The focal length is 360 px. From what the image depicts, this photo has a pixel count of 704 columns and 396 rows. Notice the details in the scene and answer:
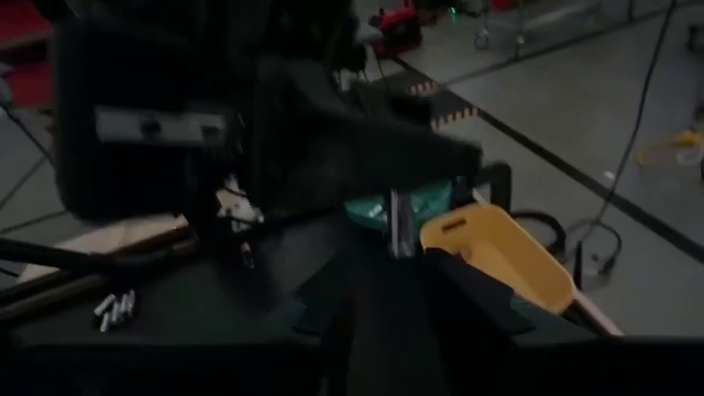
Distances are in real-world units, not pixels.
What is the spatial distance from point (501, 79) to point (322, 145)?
3.035 meters

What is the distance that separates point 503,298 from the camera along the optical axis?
0.070 m

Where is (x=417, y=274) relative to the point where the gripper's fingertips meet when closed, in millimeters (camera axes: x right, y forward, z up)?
(68, 339, -77)

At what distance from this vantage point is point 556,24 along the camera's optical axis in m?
3.099

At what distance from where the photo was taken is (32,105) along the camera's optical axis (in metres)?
2.050

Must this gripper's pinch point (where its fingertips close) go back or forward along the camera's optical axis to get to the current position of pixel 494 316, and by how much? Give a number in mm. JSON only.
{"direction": "back", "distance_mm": 45}

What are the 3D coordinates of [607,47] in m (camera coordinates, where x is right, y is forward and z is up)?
(2.035, 2.832, 1.213)

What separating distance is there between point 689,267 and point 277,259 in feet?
4.995

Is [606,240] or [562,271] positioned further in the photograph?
[606,240]

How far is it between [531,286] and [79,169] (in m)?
0.405

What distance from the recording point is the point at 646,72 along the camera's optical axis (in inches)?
94.92

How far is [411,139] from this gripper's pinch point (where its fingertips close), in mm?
40

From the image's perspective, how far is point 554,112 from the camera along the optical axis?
225.6cm

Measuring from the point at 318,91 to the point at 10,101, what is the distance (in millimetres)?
2761

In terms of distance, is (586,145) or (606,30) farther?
(606,30)

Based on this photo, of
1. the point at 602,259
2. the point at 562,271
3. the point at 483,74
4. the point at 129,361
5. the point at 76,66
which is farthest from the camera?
the point at 483,74

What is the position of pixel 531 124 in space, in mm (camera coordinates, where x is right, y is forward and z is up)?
(1100, 2201, 458)

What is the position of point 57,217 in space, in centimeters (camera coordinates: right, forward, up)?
(-201.1, 238.5, -12.6)

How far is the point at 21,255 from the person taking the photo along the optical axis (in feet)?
1.552

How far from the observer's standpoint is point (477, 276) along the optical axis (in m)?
0.082

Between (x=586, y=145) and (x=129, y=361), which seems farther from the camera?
(x=586, y=145)

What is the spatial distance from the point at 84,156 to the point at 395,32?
4001 millimetres

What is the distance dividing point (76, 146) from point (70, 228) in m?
2.751

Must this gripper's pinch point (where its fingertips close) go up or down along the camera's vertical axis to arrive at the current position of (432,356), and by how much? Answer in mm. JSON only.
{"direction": "down", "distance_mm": 144}

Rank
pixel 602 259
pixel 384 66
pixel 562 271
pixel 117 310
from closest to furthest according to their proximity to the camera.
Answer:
pixel 562 271 → pixel 117 310 → pixel 602 259 → pixel 384 66

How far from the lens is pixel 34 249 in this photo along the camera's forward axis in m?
0.481

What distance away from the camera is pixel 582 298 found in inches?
14.26
